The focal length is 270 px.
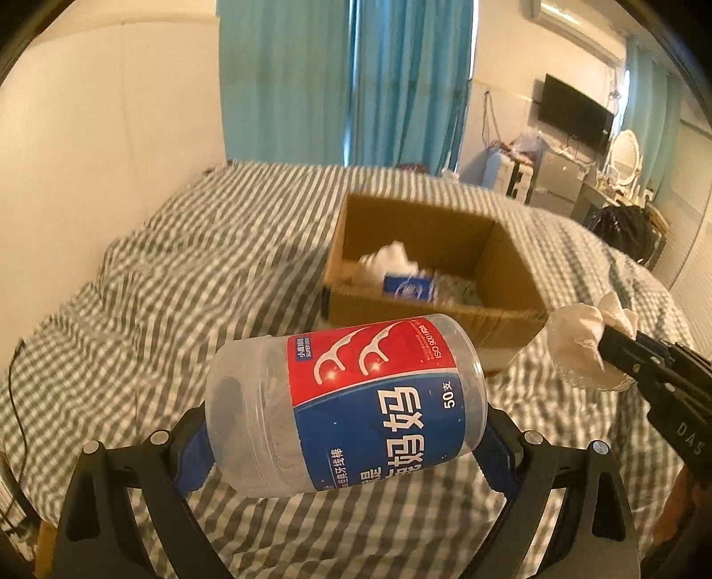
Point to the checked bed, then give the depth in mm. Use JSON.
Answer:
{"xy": [187, 285], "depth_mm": 324}

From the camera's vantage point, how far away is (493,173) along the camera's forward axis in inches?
60.37

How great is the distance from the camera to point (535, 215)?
0.514 m

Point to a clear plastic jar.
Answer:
(343, 401)

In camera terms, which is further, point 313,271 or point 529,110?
point 529,110

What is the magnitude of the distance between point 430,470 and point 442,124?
7.602ft

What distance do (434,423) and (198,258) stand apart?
0.405 meters

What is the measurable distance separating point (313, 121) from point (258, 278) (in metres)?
1.331

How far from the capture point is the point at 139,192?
1.333 ft

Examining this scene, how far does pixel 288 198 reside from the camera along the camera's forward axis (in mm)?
516

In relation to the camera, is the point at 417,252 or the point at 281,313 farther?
the point at 417,252

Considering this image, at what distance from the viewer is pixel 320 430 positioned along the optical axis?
0.240ft

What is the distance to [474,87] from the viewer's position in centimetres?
138.5

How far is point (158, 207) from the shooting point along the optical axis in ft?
1.539

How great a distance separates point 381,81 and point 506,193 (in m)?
1.273

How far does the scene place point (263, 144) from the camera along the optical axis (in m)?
0.918

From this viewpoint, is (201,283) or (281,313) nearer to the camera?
(281,313)

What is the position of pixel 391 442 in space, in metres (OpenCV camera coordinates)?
(0.014, 0.042, 0.074)

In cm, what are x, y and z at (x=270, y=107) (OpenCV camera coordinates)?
(-29.8, -78.6, 85.9)
